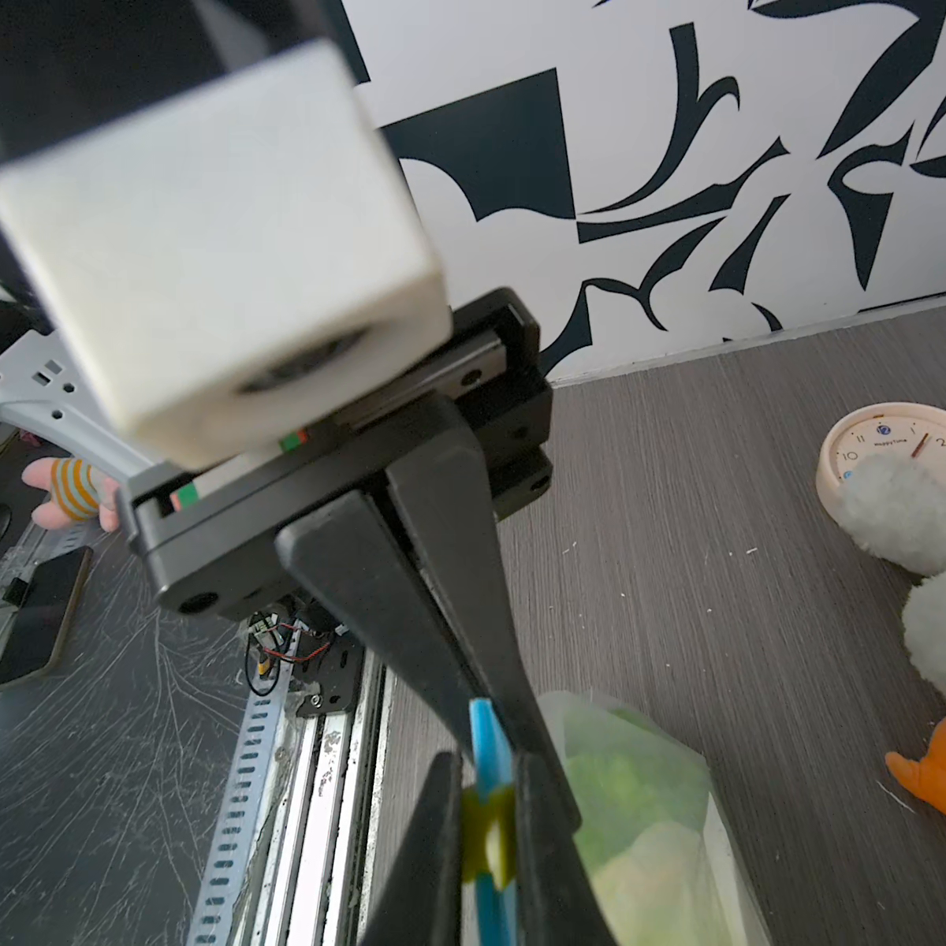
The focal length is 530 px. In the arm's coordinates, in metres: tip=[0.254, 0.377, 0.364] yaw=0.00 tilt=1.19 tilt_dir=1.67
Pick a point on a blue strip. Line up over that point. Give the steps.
Blue strip: pixel (482, 728)
Going straight down, the gripper lands at: (504, 779)
Gap right in the image ≈ -0.003 m
Gap up in the image ≈ 0.007 m
Image right, in the arm's axes = (cos(yaw), sin(yaw)) = (cos(0.00), sin(0.00)) = (1.000, 0.000)
Image up, in the arm's axes = (-sin(yaw), cos(yaw)) = (0.000, 1.000)
Move = gap right * image right + gap up * image up = -0.003 * (1.000, 0.000) + 0.007 * (0.000, 1.000) = (-0.003, 0.007) m
Target = tip + move = (0.254, 0.377) + (-0.003, 0.007) = (0.251, 0.384) m
Length of the move = sqrt((-0.003)^2 + 0.007^2) = 0.008 m
Lined up before the move (within 0.02 m)? 0.008 < 0.02, so yes
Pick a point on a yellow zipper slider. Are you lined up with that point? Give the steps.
Yellow zipper slider: pixel (487, 827)
Going straight down, the gripper lands at: (504, 779)
Gap right in the image ≈ 0.000 m
Gap up in the image ≈ -0.009 m
Image right, in the arm's axes = (cos(yaw), sin(yaw)) = (cos(0.00), sin(0.00)) = (1.000, 0.000)
Image up, in the arm's axes = (-sin(yaw), cos(yaw)) = (0.000, 1.000)
Move = gap right * image right + gap up * image up = 0.000 * (1.000, 0.000) + (-0.009) * (0.000, 1.000) = (0.000, -0.009) m
Target = tip + move = (0.254, 0.377) + (0.000, -0.009) = (0.254, 0.368) m
Length of the move = sqrt(0.000^2 + (-0.009)^2) = 0.009 m
Lined up (within 0.02 m)? 0.009 < 0.02, so yes
